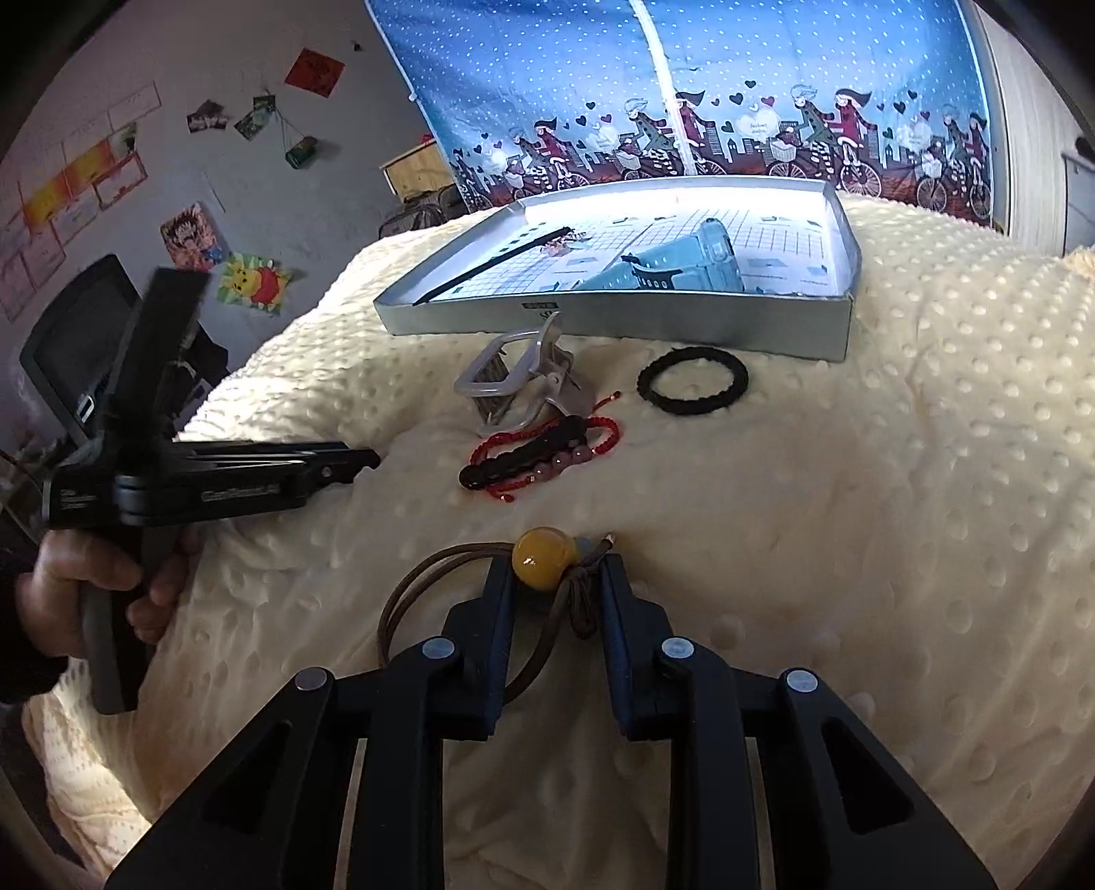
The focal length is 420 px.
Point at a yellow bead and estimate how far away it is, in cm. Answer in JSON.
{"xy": [545, 551], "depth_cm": 10.8}
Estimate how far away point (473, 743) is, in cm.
8.7
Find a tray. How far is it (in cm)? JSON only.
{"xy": [796, 251], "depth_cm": 23.6}
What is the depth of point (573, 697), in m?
0.094
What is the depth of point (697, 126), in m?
0.660
